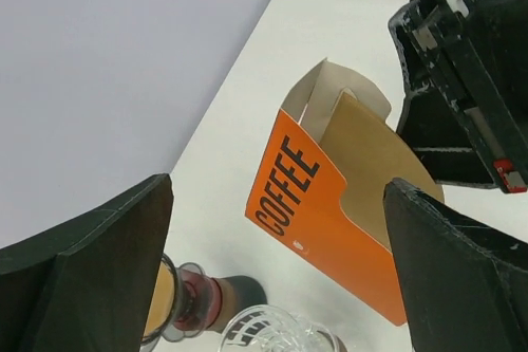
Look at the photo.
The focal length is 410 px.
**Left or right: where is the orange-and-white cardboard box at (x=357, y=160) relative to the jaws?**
right

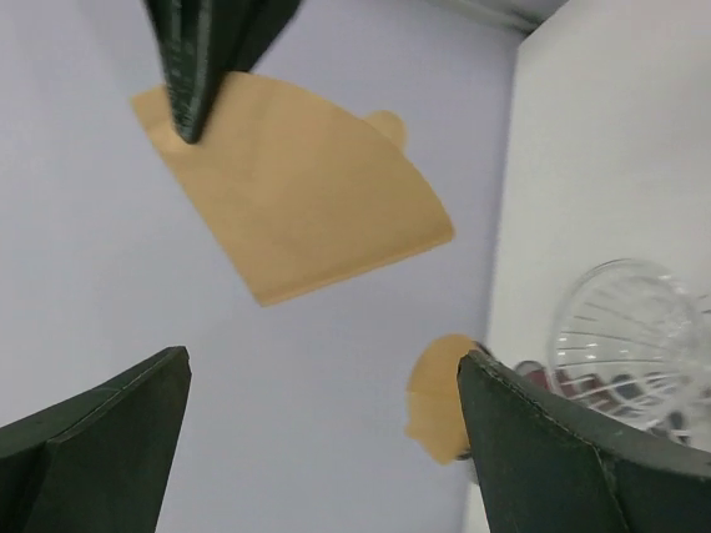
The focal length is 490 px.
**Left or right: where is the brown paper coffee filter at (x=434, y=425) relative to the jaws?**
right

